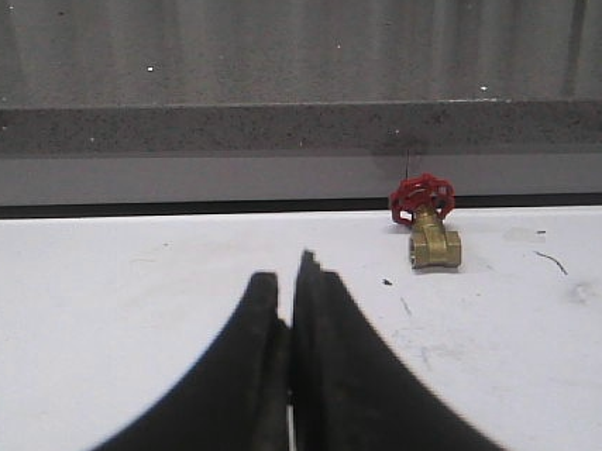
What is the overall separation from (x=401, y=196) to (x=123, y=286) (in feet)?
0.71

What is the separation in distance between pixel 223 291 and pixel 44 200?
20.4 cm

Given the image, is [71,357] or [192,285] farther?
[192,285]

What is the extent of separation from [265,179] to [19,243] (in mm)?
199

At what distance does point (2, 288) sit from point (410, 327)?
0.28 metres

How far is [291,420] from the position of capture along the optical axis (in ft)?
0.33

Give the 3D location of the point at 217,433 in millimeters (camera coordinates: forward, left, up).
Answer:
(74, 9, -21)

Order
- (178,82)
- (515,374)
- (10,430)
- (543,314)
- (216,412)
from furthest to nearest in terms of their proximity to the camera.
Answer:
(178,82), (543,314), (515,374), (10,430), (216,412)

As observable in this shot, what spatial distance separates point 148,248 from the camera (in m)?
0.53

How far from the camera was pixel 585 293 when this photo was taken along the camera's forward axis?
468 millimetres

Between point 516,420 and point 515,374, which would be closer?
point 516,420

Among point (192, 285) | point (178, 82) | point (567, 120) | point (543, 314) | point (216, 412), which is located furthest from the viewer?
point (178, 82)

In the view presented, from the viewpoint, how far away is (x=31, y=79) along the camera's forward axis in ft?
2.00

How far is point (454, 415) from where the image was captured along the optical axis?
0.08 metres

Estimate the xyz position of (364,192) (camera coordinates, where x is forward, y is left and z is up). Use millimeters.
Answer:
(588, -54, 28)

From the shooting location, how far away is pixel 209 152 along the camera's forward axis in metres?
0.56

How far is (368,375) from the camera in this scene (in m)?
0.09

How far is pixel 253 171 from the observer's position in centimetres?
57.5

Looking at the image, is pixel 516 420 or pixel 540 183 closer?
pixel 516 420

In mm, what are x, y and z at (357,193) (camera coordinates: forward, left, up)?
(588, -48, 27)

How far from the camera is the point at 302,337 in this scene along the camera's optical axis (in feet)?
0.37

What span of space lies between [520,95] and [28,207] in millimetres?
420

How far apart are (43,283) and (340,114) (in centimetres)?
25.4
